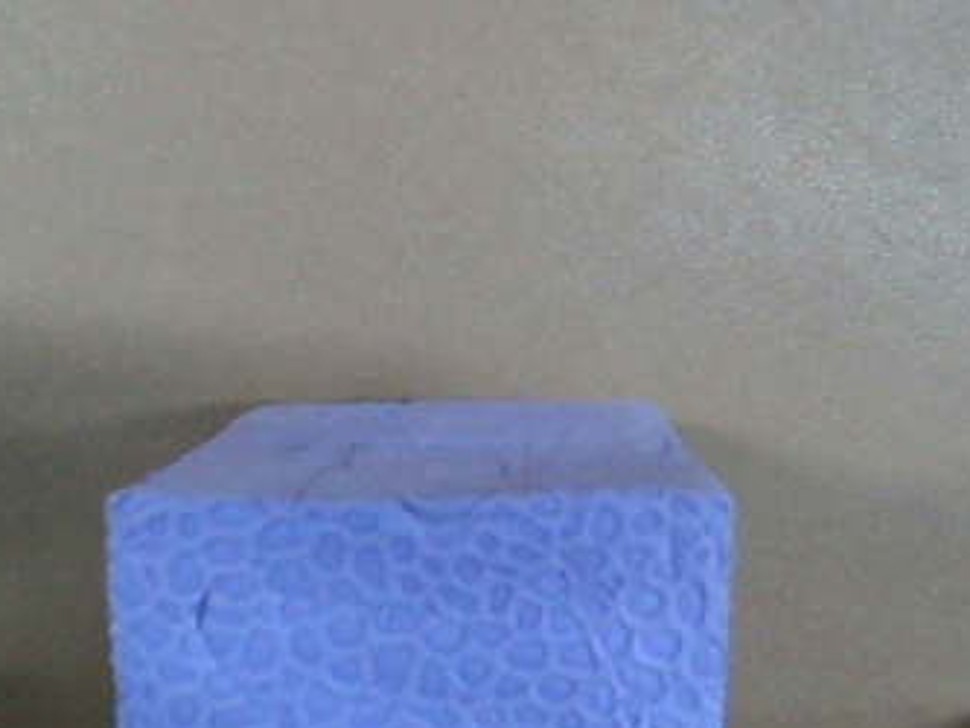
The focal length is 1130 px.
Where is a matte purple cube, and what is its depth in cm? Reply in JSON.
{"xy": [432, 615], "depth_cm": 10.7}
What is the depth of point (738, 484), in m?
0.189
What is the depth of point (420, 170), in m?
0.186
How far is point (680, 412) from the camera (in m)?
0.189
